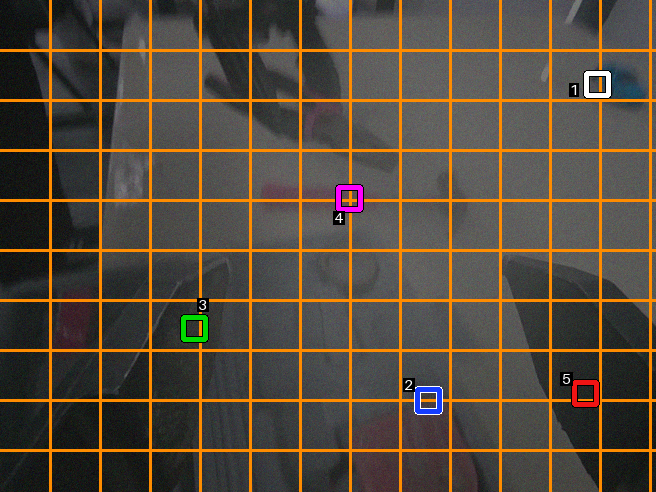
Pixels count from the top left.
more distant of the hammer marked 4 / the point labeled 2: The hammer marked 4.
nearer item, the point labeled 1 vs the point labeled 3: The point labeled 3.
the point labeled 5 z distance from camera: 7.1 cm.
